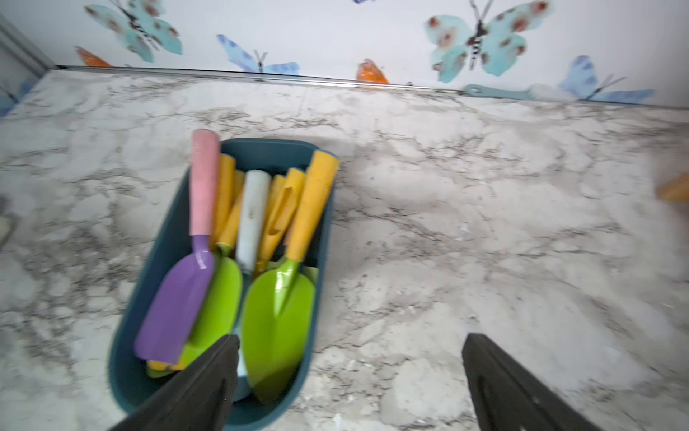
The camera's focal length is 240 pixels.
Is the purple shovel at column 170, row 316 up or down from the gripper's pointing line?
Down.
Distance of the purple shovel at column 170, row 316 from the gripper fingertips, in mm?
186 millimeters.
